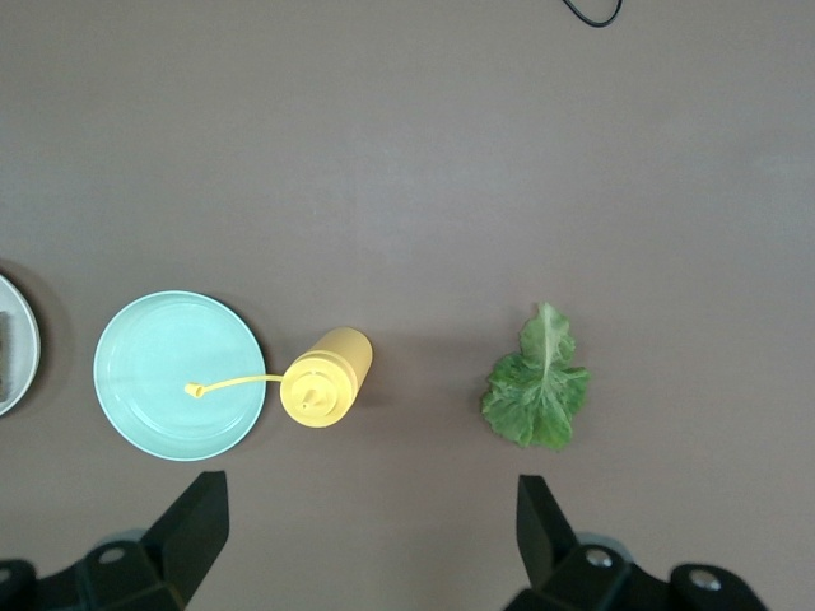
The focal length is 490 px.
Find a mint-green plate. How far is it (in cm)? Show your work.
Position in the image: (173, 337)
Edge pixels: (178, 292), (178, 460)
Span in pixels = 460 − 292 = 168 px
True span ≈ 19.6 cm
Distance from the camera = focal length × true span / span in pixels = 490 × 19.6 / 168 = 57.2 cm
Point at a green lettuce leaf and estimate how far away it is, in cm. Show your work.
Position in the image: (536, 393)
Edge pixels: (517, 443), (562, 314)
Span in pixels = √((562 − 517)² + (443 − 314)²) = 137 px
True span ≈ 15.8 cm
Distance from the camera = focal length × true span / span in pixels = 490 × 15.8 / 137 = 56.5 cm
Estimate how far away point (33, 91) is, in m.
0.55
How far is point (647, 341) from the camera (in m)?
0.57
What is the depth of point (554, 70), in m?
0.54
